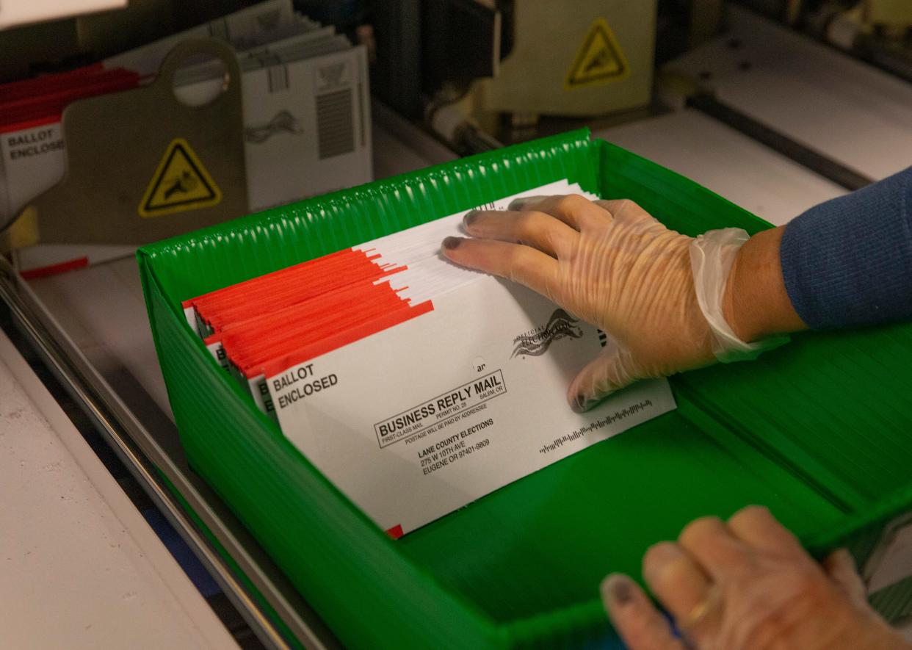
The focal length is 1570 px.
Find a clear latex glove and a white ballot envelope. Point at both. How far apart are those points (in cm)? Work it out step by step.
Clear latex glove: pixel (601, 283), depth: about 83.3 cm
White ballot envelope: pixel (452, 404), depth: about 83.8 cm
Difference in the image plane: about 10.2 cm
Depth difference = 83.8 - 83.3 = 0.5 cm
Distance = sqrt(difference in the image plane^2 + depth difference^2) = sqrt(10.2^2 + 0.5^2) = 10.2 cm
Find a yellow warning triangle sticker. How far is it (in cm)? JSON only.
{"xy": [179, 183], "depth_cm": 105.7}
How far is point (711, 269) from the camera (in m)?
0.821
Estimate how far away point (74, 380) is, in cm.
89.7
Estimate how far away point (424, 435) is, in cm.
82.9
